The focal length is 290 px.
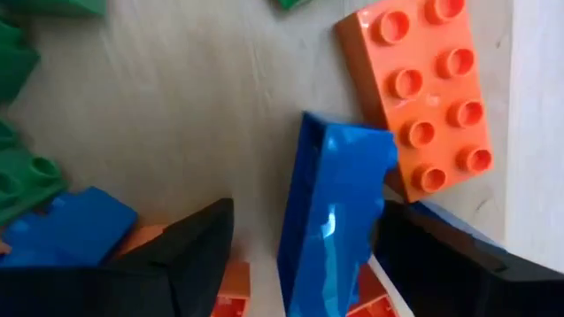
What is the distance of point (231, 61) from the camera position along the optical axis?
96 mm

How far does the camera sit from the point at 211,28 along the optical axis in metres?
0.092

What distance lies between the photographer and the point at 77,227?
0.085 m

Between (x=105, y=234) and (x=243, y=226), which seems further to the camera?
(x=243, y=226)

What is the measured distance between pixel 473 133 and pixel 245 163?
7.7cm

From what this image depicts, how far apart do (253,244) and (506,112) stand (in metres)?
0.114

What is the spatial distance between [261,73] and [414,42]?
4.8 cm

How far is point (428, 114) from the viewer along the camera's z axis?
3.51 inches

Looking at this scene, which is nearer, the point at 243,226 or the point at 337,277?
the point at 337,277

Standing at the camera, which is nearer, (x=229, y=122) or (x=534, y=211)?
(x=229, y=122)

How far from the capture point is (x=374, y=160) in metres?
0.074

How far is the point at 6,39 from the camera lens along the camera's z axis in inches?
3.02

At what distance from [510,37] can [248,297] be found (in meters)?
0.134

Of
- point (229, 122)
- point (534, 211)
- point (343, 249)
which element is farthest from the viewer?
point (534, 211)

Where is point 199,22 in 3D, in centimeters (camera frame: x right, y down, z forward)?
(-2.6, -4.3, 9.1)

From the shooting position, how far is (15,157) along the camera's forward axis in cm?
8.5

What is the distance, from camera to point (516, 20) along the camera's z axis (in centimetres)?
10.4

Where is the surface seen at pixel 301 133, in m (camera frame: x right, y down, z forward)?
(0.007, -0.009, 0.101)

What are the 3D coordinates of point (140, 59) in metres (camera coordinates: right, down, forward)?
(-0.046, -0.032, 0.092)

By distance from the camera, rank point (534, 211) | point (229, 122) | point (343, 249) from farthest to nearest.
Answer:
point (534, 211), point (229, 122), point (343, 249)

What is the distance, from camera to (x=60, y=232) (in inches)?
3.21

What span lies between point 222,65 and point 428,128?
6.9 centimetres

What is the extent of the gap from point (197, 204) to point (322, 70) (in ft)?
0.218
